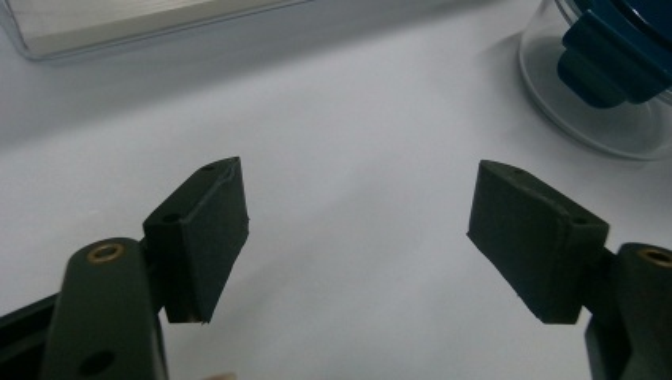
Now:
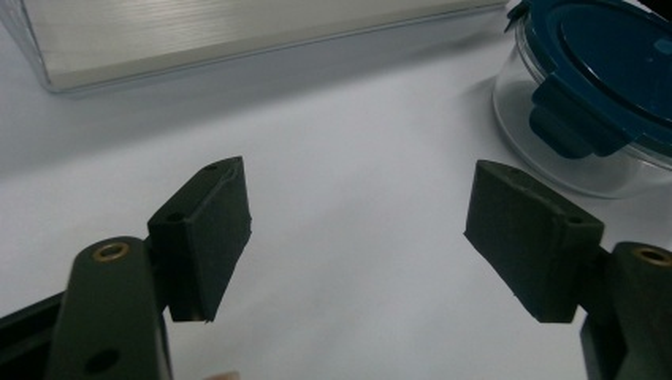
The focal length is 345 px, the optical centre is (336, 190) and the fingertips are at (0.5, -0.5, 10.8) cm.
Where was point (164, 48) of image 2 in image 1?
[152, 6]
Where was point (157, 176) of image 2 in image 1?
[153, 150]
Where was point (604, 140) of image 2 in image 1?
[640, 84]
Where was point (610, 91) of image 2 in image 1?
[653, 33]
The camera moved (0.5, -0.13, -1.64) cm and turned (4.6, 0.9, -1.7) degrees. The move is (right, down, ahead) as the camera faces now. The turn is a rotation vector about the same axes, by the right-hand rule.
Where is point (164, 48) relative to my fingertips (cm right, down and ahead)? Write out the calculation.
In image 1: (152, 6)
Lens distortion: small
With the camera's turn undone = (152, 6) rotated by (-4.6, -0.9, 1.7) degrees = (157, 34)
Parallax in y = 34 - 48 = -14 px
Pixels from centre = 34 - 190 = -156 px
Depth = (focal length * move down - pixels from centre * move ahead) / parallax = (345 * (-0.13) - (-156) * (-1.64)) / (-14) = (-44.85 - 255.84) / (-14) = -300.69 / (-14) = 21.5 cm
Right of the camera = (x - centre x) * depth / focal length = (164 - 336) * 21.5 / 345 = -10.7 cm
Down from the camera = (y - centre y) * depth / focal length = (48 - 190) * 21.5 / 345 = -8.8 cm
Offset = (right, down, depth) - fingertips = (-10.7, -8.8, 21.5) - (0.5, -0.5, 10.8) = (-11.2, -8.3, 10.7) cm
Would closing now pinch that exact spot? no
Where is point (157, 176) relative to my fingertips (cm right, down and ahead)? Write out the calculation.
In image 1: (153, 150)
Lens distortion: small
With the camera's turn undone = (153, 150) rotated by (-4.6, -0.9, 1.7) degrees = (148, 172)
Parallax in x = 148 - 157 = -9 px, too small to triangulate
Depth ~ 17.5 cm
Right of the camera = (x - centre x) * depth / focal length = (157 - 336) * 17.5 / 345 = -9.1 cm
Down from the camera = (y - centre y) * depth / focal length = (176 - 190) * 17.5 / 345 = -0.7 cm
Offset = (right, down, depth) - fingertips = (-9.1, -0.7, 17.5) - (0.5, -0.5, 10.8) = (-9.6, -0.2, 6.7) cm
Would closing now pinch that exact spot? no
